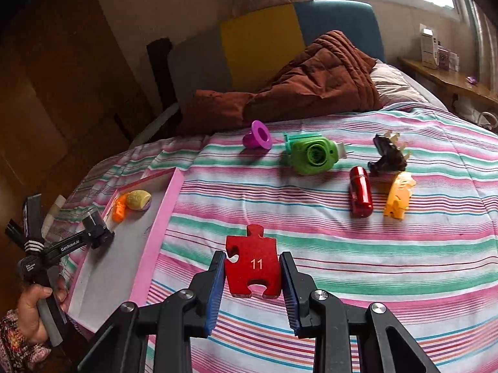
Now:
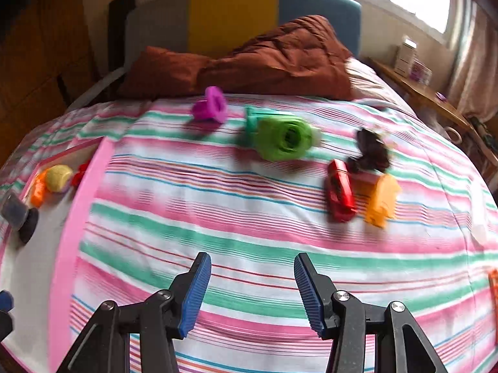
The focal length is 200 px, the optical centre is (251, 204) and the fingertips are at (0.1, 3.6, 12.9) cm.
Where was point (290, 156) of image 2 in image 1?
[320, 170]
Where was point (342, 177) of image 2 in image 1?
[360, 180]
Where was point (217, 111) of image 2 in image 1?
[263, 140]
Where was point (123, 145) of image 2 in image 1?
[191, 173]
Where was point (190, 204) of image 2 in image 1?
[246, 212]
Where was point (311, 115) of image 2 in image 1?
[340, 131]
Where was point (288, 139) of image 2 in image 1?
[316, 156]
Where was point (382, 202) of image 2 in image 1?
[396, 197]
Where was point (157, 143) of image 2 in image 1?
[218, 170]
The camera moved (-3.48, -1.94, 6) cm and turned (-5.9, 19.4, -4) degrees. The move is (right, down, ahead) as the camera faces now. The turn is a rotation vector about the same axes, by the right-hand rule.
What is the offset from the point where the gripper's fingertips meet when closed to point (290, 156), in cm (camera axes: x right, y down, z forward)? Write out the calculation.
Match in image 1: (320, 170)
Lens distortion: too large to triangulate
Estimated depth ≈ 20.6 cm
Right of the camera ≈ 4.1 cm
Down from the camera ≈ -5.1 cm
From the fingertips = (right, down, depth) - fingertips = (4.1, -5.1, 20.6) - (0.1, 3.6, 12.9) = (4.0, -8.7, 7.7) cm
Would the fingertips close on that exact spot? no
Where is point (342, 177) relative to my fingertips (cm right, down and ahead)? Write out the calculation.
Match in image 1: (360, 180)
Lens distortion: too large to triangulate
Estimated depth ≈ 18.6 cm
Right of the camera ≈ 9.2 cm
Down from the camera ≈ -2.8 cm
From the fingertips = (right, down, depth) - fingertips = (9.2, -2.8, 18.6) - (0.1, 3.6, 12.9) = (9.1, -6.4, 5.7) cm
Would the fingertips close on that exact spot? no
